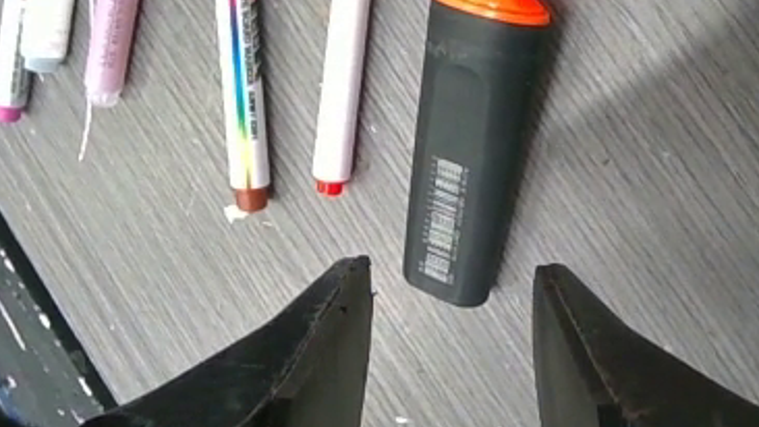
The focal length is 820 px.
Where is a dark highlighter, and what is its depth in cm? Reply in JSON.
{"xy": [473, 162], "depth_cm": 18.3}
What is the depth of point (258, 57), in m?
0.220
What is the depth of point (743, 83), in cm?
16.3
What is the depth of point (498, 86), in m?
0.174
